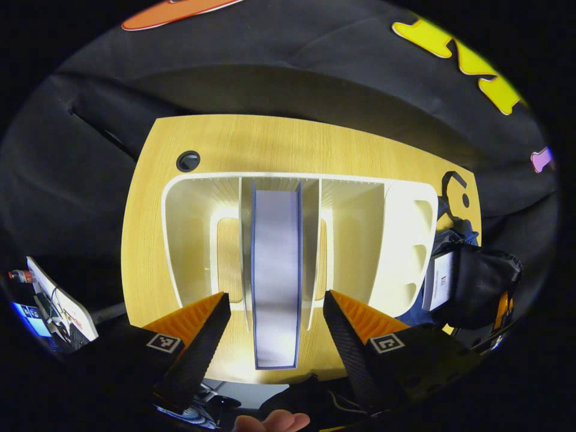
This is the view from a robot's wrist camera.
1. Which has the larger distance to the camera, point column 368, row 182 or point column 327, row 251?
Point column 327, row 251
2. How far from the camera would you say point column 411, row 255 is? No need to be exact.
206 mm
3. How far does the camera sit from point column 132, row 205? No need to be exact.
301 mm
4. Figure out whether point column 220, row 353 or point column 276, row 275 is nearer the camera.
Point column 276, row 275
5. Let me know whether point column 263, row 347 is farther from the camera than 200 mm.
No
6. Between point column 411, row 255 and point column 327, row 251, what's the distance? No need to be exact.
166 mm
